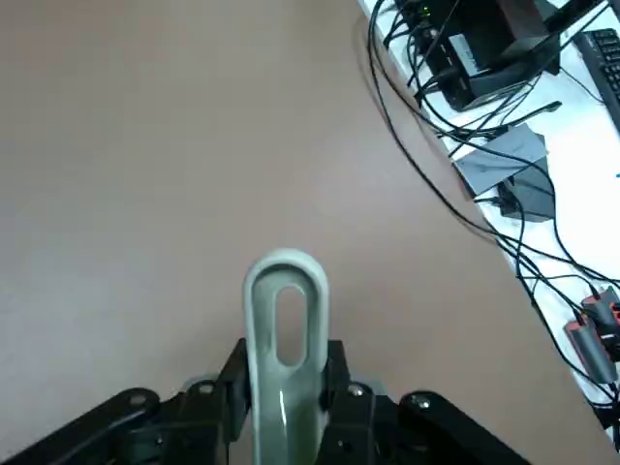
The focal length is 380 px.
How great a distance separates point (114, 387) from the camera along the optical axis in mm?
355

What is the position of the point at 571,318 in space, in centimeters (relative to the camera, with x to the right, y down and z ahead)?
(42.1, 13.1, 60.4)

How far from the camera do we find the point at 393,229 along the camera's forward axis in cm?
51.5

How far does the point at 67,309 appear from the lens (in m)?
0.36

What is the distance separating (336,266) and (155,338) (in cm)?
22.1

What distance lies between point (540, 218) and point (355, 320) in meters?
0.37

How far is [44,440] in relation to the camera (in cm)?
8.7

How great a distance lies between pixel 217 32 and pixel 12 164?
28.7 centimetres

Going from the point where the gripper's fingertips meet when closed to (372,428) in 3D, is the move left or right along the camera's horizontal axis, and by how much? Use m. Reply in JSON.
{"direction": "right", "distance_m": 0.023}

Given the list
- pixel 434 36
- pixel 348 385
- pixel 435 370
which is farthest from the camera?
pixel 434 36

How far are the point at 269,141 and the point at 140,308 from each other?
248mm

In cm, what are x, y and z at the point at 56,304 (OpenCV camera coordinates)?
(-24.2, 6.4, 35.3)

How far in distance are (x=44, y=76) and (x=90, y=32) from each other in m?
0.08

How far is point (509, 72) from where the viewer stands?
0.60m

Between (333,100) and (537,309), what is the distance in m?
0.45

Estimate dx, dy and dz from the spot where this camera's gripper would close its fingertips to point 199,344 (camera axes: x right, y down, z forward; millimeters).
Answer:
(-109, 61, 236)

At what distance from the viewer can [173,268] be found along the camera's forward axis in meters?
0.40

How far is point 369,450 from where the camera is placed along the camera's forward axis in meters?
0.08

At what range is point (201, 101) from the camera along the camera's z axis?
1.497ft

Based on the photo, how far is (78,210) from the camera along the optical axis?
1.244ft

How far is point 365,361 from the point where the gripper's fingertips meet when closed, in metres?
0.33

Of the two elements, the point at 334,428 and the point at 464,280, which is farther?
the point at 464,280

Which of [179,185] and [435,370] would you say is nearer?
[179,185]

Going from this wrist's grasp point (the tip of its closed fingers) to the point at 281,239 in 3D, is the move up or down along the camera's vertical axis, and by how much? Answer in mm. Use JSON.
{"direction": "up", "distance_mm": 48}

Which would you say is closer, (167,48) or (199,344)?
(199,344)

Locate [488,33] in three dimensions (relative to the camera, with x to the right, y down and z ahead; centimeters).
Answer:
(26.1, -30.1, 54.8)

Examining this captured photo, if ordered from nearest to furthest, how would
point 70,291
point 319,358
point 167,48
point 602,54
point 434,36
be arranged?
point 319,358 → point 70,291 → point 167,48 → point 434,36 → point 602,54
